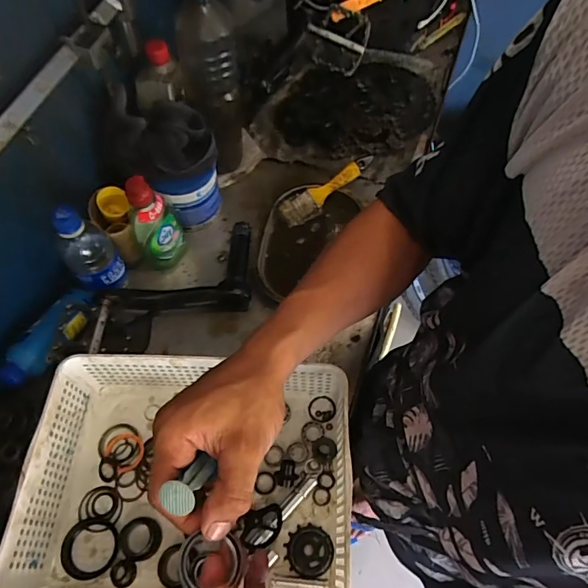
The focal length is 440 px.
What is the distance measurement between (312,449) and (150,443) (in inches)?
7.80

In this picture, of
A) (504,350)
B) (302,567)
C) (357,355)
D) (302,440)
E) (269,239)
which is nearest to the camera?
(504,350)

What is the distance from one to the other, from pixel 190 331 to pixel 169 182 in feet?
0.67

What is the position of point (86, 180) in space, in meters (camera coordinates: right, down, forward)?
(-0.270, -0.145, 0.593)

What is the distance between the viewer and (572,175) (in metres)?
0.23

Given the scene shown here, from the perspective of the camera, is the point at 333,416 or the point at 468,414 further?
the point at 333,416

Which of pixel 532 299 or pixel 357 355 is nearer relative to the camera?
pixel 532 299

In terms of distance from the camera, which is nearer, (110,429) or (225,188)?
(110,429)

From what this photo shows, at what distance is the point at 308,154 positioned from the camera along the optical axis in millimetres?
759

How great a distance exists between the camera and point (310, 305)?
0.35 metres

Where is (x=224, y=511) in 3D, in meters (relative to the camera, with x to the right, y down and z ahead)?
(-0.043, 0.135, 0.262)

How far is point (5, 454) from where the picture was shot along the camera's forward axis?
0.50 m

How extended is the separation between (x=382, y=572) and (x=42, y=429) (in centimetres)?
100.5

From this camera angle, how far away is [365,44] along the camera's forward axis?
83.6 centimetres

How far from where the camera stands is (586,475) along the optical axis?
8.52 inches

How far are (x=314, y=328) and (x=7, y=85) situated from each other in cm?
38.2

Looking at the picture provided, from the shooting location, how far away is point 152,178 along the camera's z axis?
23.97 inches

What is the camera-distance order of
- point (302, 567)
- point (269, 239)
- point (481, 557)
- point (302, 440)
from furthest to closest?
point (269, 239) → point (302, 440) → point (302, 567) → point (481, 557)

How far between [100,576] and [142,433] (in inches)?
6.10

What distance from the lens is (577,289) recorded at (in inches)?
8.49

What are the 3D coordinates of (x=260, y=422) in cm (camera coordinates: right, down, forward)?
(-2.2, 8.6, 28.3)

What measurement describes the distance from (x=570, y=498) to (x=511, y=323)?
0.323ft

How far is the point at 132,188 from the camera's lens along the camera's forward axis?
1.784 ft
